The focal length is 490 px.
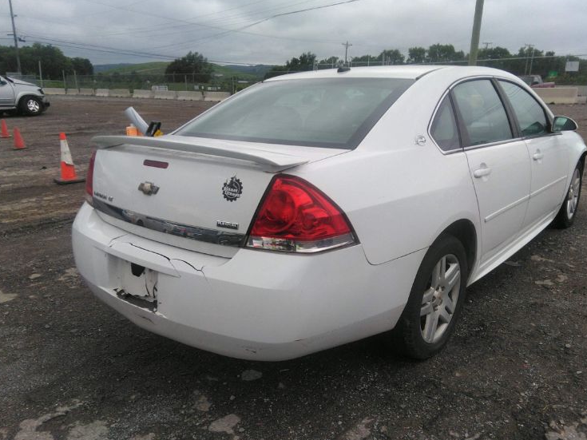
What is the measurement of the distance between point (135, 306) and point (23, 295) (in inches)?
68.2

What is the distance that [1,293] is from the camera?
3.56 m

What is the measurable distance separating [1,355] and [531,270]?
3729 millimetres

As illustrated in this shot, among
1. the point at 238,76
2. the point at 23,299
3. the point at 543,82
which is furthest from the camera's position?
the point at 238,76

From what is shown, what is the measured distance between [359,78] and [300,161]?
1.20m

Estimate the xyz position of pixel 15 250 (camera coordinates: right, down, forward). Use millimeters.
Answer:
(-2495, 274, 4464)

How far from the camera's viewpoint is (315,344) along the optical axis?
2.02 m

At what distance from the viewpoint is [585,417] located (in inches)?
84.0

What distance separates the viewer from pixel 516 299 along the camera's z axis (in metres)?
3.35

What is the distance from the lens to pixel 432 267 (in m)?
2.40

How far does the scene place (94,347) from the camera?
2.83m

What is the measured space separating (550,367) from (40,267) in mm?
3745

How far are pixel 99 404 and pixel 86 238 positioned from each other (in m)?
0.82

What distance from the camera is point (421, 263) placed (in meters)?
2.32

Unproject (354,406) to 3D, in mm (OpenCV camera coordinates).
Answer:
(288, 871, 2265)

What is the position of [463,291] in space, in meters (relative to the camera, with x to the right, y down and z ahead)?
(0.99, 0.42, 2.81)

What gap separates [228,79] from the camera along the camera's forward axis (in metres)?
39.6

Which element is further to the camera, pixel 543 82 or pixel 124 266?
pixel 543 82

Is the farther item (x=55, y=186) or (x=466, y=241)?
(x=55, y=186)

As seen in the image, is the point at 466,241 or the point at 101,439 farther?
the point at 466,241

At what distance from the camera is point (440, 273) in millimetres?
2543

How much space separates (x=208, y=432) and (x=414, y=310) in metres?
1.10

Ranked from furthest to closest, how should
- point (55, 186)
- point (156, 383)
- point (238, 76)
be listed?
1. point (238, 76)
2. point (55, 186)
3. point (156, 383)
